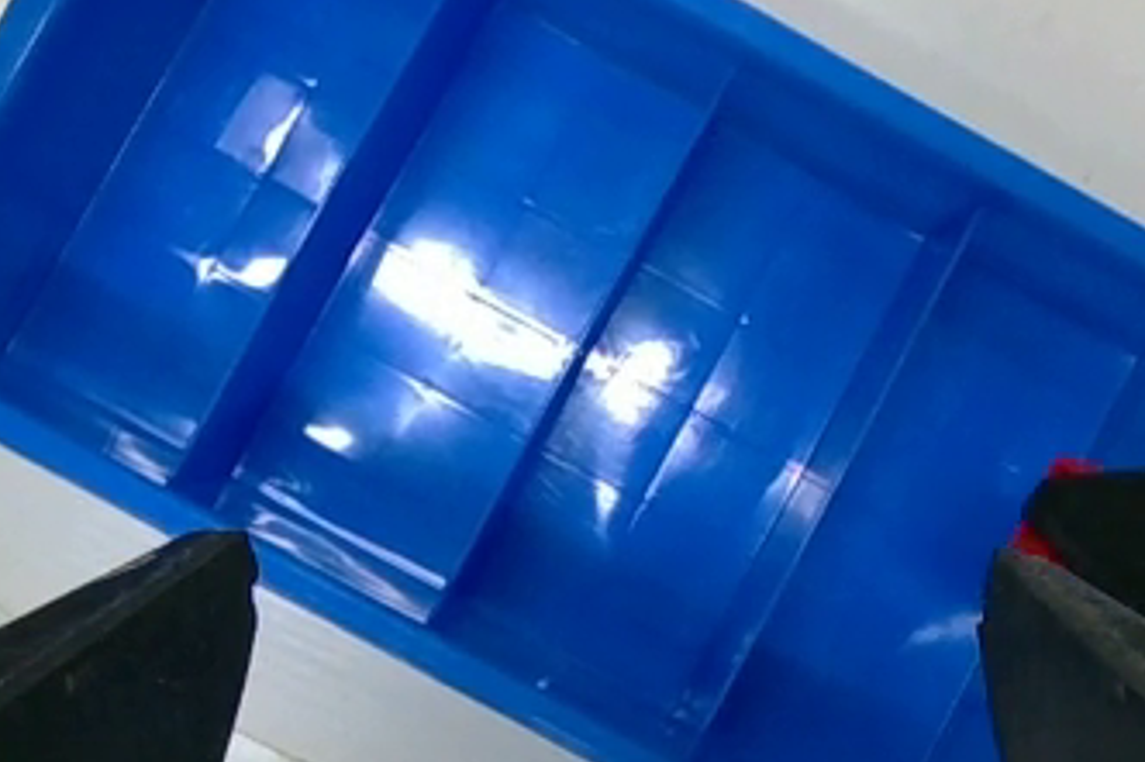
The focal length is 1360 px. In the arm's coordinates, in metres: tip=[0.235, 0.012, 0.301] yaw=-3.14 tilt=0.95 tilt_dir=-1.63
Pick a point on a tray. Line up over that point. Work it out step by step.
Tray: at (5, 105)
Spot straight below the gripper: (569, 529)
Gap right in the image ≈ -0.152 m
Gap up in the image ≈ 0.112 m
Image right, in the arm's axes = (cos(yaw), sin(yaw)) = (cos(-3.14), sin(-3.14)) = (-1.000, -0.002)
Image up, in the arm's axes = (-sin(yaw), cos(yaw)) = (0.002, -1.000)
Move = gap right × image right + gap up × image up = -0.152 × (-1.000, -0.002) + 0.112 × (0.002, -1.000) = (0.152, -0.112) m
New position = tip + move = (0.235, 0.012) + (0.152, -0.112) = (0.387, -0.100) m
Length of the move = √(0.152² + (-0.112)²) = 0.189 m
Lined up before the move (within 0.02 m)? 0.189 ≥ 0.02, so no
